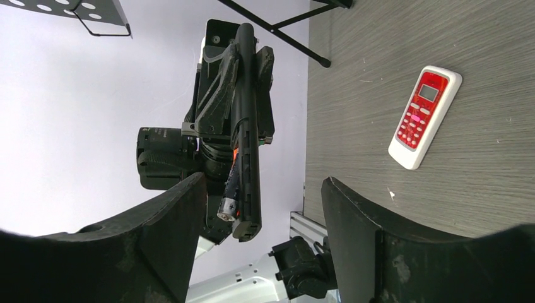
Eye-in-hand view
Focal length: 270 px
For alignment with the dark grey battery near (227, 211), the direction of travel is left.
